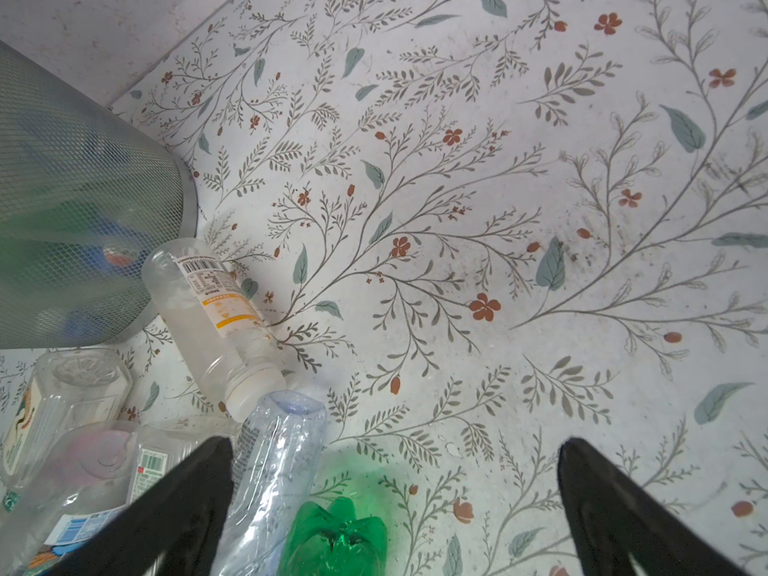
Sweeping the green bottle near (335, 543) away from the white-capped bottle near (213, 321) means moving it which way in the image, right or left?
right
Viewed from the camera, which direction does the green bottle near (335, 543) move if it trades places with the white-capped bottle near (213, 321): left or right?
left
